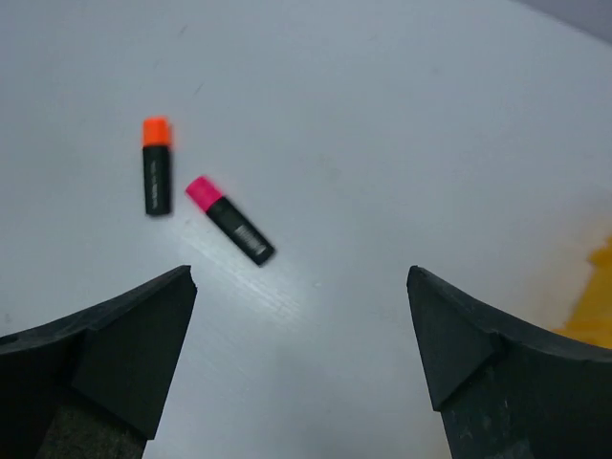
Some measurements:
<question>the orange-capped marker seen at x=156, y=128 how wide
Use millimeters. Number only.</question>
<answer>25</answer>
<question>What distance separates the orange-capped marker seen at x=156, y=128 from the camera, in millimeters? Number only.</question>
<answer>380</answer>
